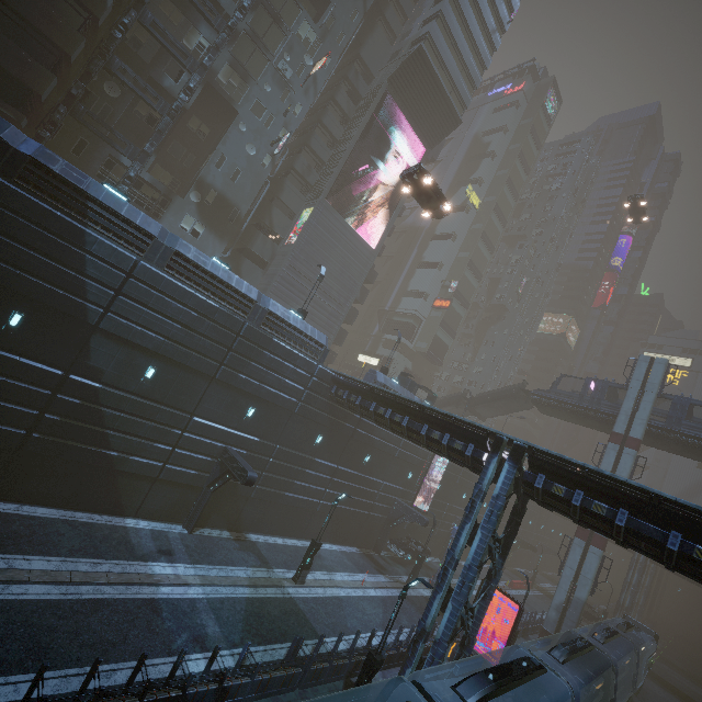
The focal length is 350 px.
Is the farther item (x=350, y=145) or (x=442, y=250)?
(x=442, y=250)

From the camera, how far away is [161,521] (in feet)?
64.0

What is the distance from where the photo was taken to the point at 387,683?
51.6 ft

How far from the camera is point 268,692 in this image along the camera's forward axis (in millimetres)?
12117

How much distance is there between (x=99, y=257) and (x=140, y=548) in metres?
13.5

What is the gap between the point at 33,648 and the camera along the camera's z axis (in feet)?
32.9

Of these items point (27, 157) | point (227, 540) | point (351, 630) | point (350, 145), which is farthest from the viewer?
point (350, 145)

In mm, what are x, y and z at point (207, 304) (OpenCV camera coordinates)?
(-7640, -2488, 18734)

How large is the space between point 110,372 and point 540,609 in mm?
48386

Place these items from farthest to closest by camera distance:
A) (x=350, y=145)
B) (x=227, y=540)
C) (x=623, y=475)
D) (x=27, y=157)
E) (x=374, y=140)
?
(x=374, y=140) → (x=350, y=145) → (x=623, y=475) → (x=227, y=540) → (x=27, y=157)

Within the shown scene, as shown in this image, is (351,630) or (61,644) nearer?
(61,644)

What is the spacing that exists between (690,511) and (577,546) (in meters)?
23.4

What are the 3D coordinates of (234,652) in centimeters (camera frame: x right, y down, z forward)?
(-444, 1143, 1333)

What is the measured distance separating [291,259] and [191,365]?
1776 cm

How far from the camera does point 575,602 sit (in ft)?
95.1

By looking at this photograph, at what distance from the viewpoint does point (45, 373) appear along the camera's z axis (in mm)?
15070

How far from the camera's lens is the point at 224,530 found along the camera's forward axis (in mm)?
21938

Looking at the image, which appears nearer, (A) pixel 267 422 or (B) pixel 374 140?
(A) pixel 267 422

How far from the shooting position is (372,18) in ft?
124

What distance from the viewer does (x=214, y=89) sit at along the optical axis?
28391 mm

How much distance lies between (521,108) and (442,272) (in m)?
37.3

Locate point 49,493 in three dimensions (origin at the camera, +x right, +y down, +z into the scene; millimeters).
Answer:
(-13805, 6513, 16094)

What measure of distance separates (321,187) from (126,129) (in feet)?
54.0
